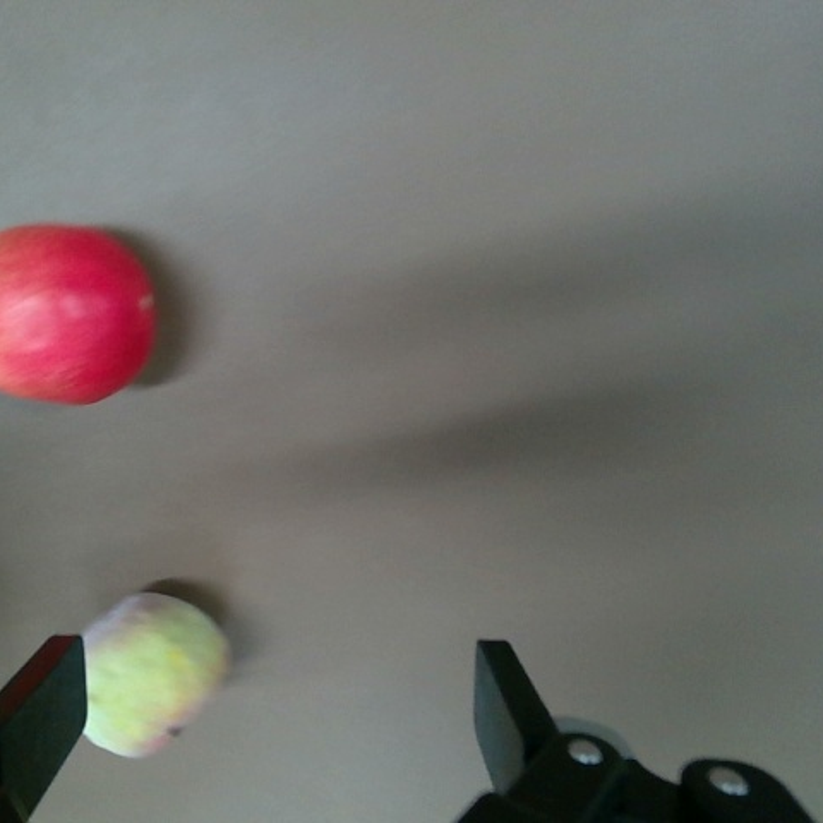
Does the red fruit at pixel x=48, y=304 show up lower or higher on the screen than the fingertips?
higher
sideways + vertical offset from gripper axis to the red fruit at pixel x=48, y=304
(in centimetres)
left by 9.4 cm; up by 9.1 cm
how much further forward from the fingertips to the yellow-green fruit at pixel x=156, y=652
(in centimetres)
around 14.0 cm
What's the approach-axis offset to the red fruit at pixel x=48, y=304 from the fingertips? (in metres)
around 0.096 m
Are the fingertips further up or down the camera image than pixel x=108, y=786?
up
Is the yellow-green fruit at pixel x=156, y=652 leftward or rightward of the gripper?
left
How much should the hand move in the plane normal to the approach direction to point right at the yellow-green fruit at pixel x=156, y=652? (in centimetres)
left by 6.9 cm; down by 6.9 cm
